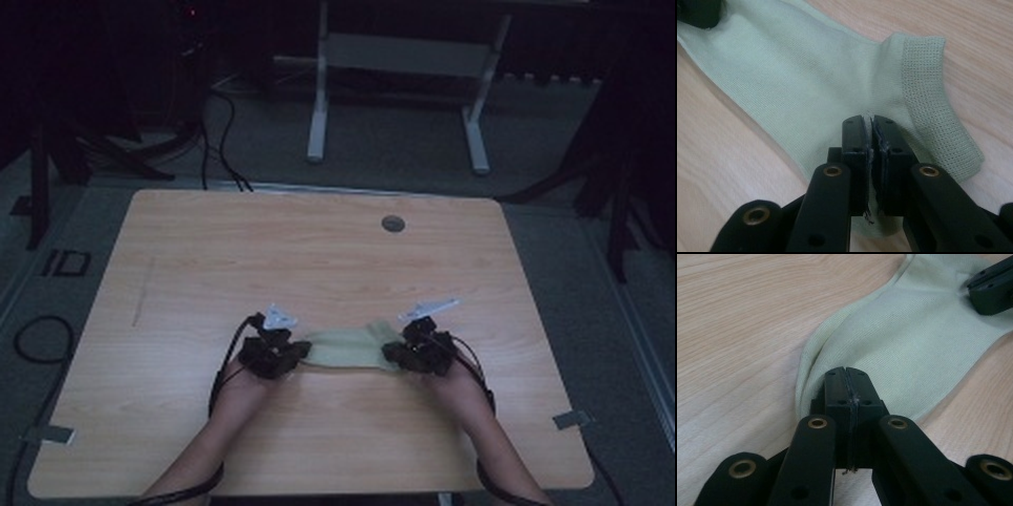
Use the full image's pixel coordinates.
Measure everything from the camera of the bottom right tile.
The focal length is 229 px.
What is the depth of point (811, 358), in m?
0.109
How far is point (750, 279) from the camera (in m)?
0.145
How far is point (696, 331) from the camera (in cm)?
12.0
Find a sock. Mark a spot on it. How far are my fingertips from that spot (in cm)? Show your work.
Where the fingertips would meet: at (842, 395), depth: about 11.4 cm
Sock: at (916, 342), depth: about 12.7 cm
Forward = object depth - fingertip depth = 12.7 - 11.4 = 1.3 cm
Right of the fingertips: about 4.3 cm
Down from the fingertips: about -2.8 cm
Total distance = sqrt(forward^2 + right^2 + down^2) = sqrt(1.3^2 + 4.3^2 + (-2.8)^2) = 5.3 cm
